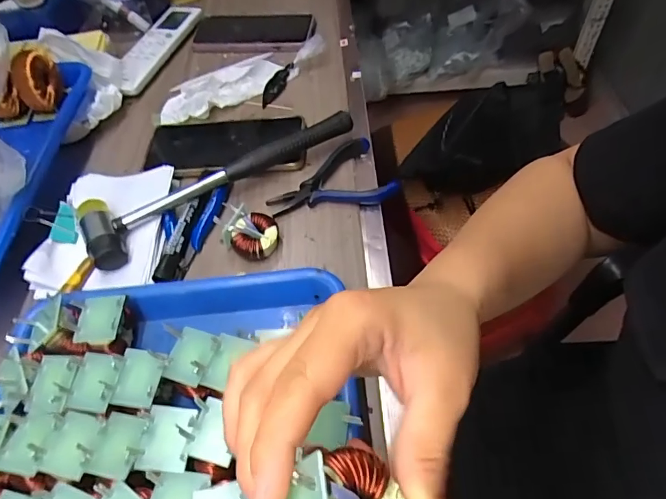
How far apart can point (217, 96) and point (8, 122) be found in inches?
8.51

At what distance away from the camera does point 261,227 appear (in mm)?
389

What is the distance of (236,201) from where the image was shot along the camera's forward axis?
441mm

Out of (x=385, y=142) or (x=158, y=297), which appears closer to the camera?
(x=158, y=297)

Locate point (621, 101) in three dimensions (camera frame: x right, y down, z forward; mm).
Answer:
(851, -437, 1348)

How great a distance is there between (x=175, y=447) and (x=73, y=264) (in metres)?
0.214

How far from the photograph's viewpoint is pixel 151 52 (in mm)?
573

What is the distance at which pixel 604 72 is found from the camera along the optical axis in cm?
138.5

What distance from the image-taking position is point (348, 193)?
41.5cm

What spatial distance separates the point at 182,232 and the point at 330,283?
146 mm

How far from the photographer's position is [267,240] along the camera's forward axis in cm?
38.4

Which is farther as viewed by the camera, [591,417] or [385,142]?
[385,142]

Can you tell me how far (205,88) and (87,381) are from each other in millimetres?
350

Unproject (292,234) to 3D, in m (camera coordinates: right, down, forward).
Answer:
(-0.037, -0.013, 0.409)

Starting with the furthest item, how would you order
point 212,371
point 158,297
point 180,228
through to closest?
point 180,228 > point 158,297 > point 212,371

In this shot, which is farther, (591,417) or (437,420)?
(591,417)

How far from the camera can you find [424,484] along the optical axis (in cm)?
15.5

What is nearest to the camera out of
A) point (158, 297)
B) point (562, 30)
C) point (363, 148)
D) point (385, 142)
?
point (158, 297)

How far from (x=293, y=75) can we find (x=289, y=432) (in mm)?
474

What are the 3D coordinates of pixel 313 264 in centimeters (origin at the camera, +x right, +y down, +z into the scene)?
(-1.7, 1.3, 39.6)

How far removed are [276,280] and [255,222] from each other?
6.5 centimetres

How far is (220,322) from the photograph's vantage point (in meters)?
0.361

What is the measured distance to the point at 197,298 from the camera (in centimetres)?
35.5
